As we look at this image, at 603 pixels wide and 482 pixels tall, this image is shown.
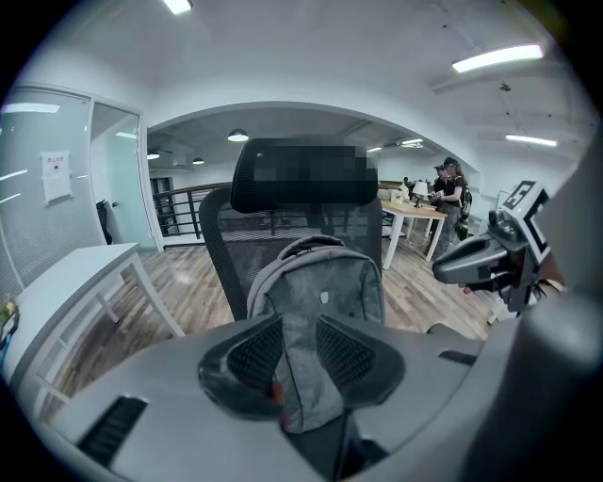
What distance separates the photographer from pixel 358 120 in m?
3.114

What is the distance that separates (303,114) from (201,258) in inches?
158.37

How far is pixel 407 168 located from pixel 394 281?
200.18 inches

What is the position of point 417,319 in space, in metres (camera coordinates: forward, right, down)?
(0.924, 1.010, 0.666)

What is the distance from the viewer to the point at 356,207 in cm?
38.9

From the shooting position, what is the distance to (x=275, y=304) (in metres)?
0.218

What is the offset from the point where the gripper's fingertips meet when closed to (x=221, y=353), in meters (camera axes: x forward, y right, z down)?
(-0.056, -0.047, 0.002)

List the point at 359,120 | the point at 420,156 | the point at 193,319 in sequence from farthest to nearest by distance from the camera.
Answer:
the point at 420,156, the point at 359,120, the point at 193,319

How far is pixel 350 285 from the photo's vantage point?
291mm

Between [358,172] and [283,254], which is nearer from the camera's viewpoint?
[283,254]

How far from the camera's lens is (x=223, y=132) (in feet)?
10.553

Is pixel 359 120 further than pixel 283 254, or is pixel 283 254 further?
pixel 359 120

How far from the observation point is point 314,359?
24.5 centimetres

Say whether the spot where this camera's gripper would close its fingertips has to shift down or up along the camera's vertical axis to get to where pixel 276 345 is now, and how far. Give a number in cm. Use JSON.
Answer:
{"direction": "down", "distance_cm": 2.9}

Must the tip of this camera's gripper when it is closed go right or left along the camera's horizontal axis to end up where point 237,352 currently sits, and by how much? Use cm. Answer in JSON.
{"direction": "left", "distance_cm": 4.2}

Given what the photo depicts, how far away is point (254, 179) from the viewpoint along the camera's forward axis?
275 millimetres

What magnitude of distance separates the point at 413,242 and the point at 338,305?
3.055m

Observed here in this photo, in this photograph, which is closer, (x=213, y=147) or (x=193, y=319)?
(x=193, y=319)

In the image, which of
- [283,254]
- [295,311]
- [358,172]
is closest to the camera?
[295,311]

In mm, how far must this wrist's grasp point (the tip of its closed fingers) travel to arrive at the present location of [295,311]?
142

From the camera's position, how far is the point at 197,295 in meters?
1.164

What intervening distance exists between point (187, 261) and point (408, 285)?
111.31 inches

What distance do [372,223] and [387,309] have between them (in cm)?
108.6

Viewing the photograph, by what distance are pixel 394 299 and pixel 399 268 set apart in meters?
0.651

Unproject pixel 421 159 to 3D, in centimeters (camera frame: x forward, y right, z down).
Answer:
(363.3, 423.1, -290.7)

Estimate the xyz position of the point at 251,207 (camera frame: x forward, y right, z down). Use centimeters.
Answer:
(29.9, -10.9, -7.7)

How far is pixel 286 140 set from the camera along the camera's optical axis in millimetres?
284
